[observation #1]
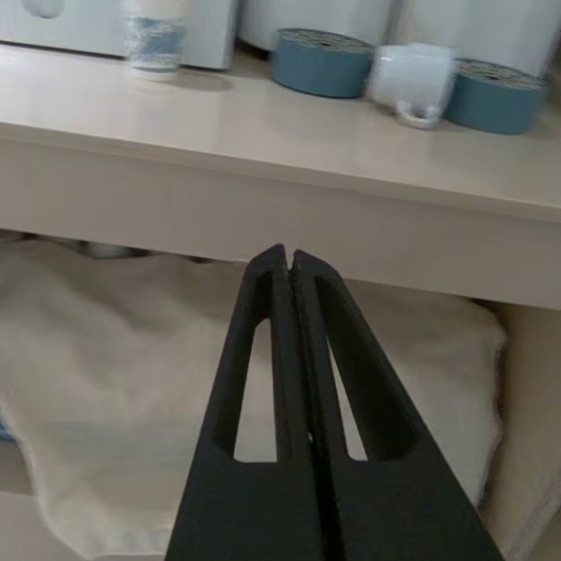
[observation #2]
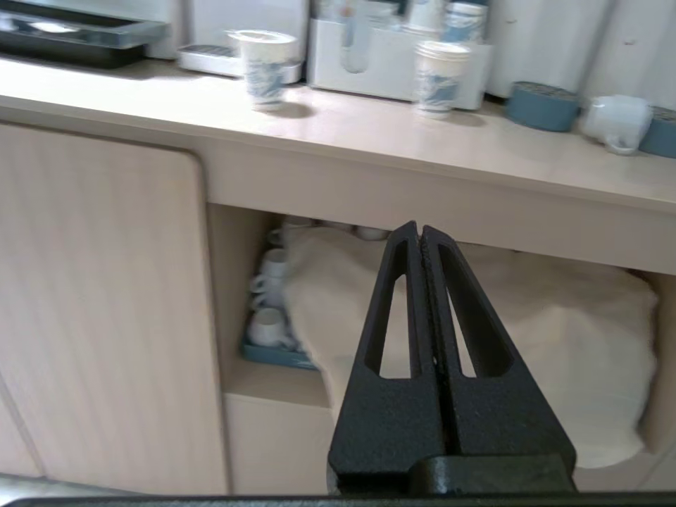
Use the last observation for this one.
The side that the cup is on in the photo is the right.
